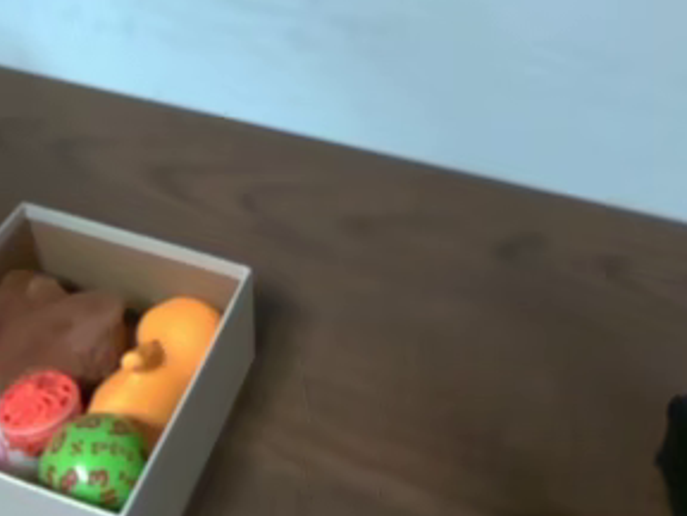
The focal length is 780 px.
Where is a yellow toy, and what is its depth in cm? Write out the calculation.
Location: (144, 388)
Endpoints: (132, 349), (190, 383)
Size in the image = sqrt((190 - 132)**2 + (383 - 349)**2) = 67 px
Physical size ~ 4.4 cm
Distance = focal length * physical size / size in the image = 780 * 4.4 / 67 = 51.2 cm
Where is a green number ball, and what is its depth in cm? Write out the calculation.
Location: (96, 452)
Endpoints: (50, 440), (140, 473)
Size in the image = sqrt((140 - 50)**2 + (473 - 440)**2) = 96 px
Physical size ~ 5.6 cm
Distance = focal length * physical size / size in the image = 780 * 5.6 / 96 = 45.5 cm
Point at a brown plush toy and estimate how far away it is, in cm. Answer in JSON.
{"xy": [48, 328], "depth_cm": 51.6}
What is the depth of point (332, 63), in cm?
73.3
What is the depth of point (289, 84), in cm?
76.9
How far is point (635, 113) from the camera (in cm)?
66.1
